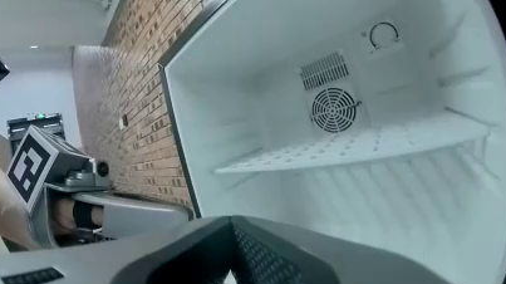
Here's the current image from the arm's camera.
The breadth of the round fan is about 3.1 inches.
